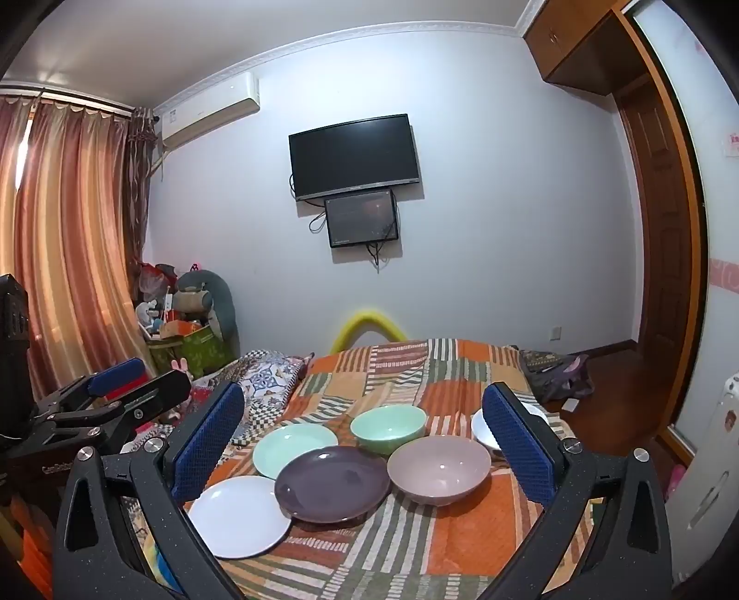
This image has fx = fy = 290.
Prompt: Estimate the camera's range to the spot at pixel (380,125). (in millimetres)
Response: The camera is separated from the spot at pixel (380,125) by 1370 millimetres.

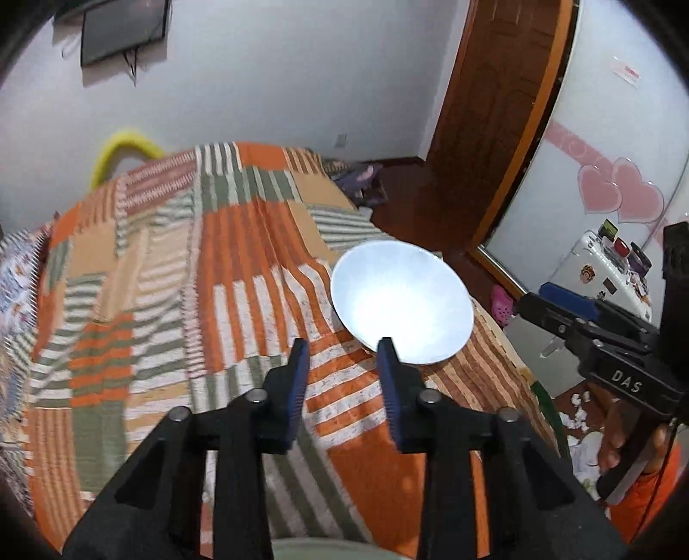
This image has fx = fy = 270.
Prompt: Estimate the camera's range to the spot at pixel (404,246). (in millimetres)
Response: The camera is separated from the spot at pixel (404,246) by 282 millimetres.

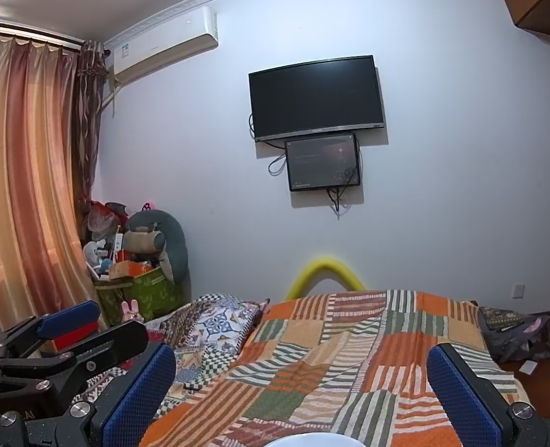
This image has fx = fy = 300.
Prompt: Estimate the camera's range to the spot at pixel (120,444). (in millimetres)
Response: The camera is separated from the spot at pixel (120,444) by 67 millimetres.

